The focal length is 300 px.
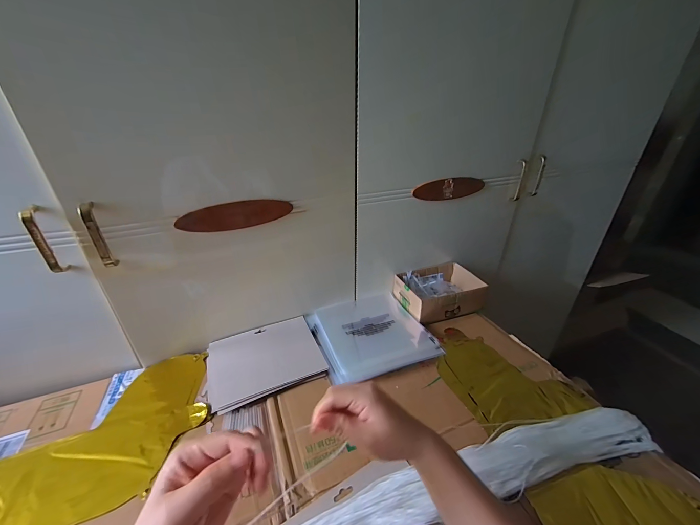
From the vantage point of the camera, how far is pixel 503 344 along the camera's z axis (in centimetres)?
64.1

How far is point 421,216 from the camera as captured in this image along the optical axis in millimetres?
861

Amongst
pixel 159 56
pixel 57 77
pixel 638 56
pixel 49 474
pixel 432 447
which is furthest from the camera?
pixel 638 56

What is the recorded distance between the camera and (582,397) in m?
0.512

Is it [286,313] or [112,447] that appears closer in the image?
[112,447]

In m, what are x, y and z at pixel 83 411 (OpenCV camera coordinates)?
(-0.448, 0.250, 0.496)

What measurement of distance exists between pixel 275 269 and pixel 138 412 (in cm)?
36.6

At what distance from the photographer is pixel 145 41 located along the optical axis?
0.549m

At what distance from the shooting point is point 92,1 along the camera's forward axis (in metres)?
0.486

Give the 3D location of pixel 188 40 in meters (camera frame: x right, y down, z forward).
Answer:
(-0.319, -0.439, 0.584)

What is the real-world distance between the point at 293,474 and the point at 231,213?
0.414 meters

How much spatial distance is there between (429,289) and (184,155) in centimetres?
64.5

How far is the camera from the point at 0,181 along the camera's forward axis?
0.784 meters

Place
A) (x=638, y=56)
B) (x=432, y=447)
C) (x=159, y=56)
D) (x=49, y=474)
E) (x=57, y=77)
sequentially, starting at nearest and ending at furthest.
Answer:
1. (x=432, y=447)
2. (x=49, y=474)
3. (x=57, y=77)
4. (x=159, y=56)
5. (x=638, y=56)

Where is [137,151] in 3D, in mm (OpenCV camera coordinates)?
(-423, -222, 589)

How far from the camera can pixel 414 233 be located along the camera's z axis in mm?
874

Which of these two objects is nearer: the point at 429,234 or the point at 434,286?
the point at 434,286

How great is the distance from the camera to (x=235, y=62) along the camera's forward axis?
25.13 inches

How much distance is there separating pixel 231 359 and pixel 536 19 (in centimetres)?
93.6

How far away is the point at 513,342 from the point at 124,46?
0.955 meters

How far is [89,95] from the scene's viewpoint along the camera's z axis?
51.6cm

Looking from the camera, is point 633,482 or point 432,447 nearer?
point 432,447

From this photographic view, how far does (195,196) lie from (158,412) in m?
0.450
